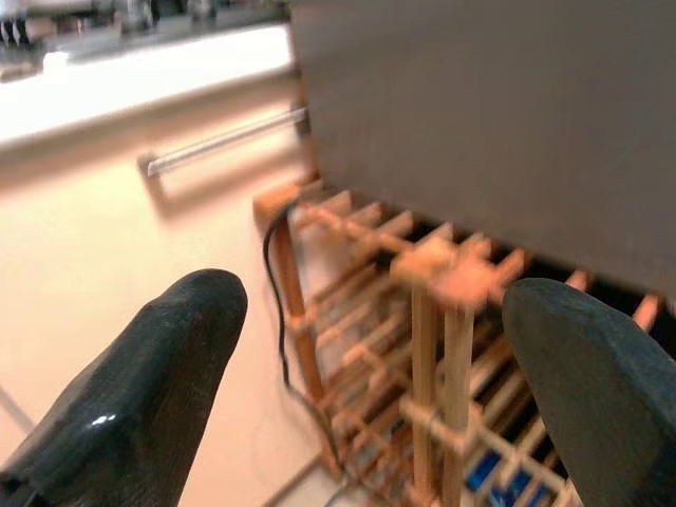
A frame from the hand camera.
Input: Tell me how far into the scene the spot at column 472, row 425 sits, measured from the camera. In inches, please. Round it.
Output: ~16 inches
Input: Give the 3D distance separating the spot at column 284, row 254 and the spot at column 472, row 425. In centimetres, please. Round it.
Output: ~28 centimetres
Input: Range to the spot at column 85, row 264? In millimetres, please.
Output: ~407 millimetres
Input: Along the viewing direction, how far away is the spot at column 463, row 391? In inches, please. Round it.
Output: ~15 inches
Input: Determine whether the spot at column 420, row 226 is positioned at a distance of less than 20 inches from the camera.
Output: yes
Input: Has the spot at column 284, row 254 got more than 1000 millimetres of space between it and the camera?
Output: no
